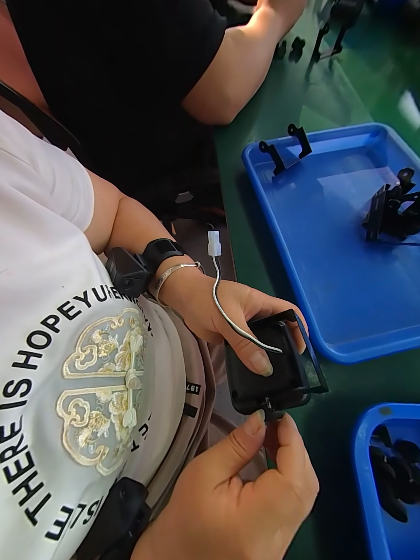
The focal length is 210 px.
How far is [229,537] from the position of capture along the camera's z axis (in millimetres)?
118

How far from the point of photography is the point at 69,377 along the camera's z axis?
16.3 cm

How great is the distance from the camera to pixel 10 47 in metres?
0.558

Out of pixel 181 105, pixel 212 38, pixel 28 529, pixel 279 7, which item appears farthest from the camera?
pixel 279 7

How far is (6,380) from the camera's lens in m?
0.132

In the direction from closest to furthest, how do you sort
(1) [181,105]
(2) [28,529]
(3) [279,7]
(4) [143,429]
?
(2) [28,529], (4) [143,429], (1) [181,105], (3) [279,7]

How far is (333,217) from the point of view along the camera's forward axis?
307 mm

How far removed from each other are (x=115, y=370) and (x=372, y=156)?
477 millimetres

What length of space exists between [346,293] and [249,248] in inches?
5.33

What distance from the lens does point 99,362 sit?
0.180 meters

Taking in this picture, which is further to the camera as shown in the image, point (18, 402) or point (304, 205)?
point (304, 205)

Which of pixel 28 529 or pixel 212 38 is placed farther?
pixel 212 38

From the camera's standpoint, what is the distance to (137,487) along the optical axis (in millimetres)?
188

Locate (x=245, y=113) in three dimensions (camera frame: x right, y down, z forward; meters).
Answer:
(0.065, -0.309, 0.395)

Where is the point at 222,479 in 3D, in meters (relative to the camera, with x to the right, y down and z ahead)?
(0.009, 0.135, 0.144)

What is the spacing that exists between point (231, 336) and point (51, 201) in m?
0.183

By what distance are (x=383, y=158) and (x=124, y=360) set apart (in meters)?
0.469

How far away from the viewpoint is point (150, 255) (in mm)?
247

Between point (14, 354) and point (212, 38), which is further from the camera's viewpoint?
point (212, 38)

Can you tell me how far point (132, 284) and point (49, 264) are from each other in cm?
7.2

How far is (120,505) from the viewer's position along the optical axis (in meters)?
0.173

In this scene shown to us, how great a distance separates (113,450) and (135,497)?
0.176ft

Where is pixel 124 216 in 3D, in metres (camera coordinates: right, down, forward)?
(-0.109, -0.081, 0.272)
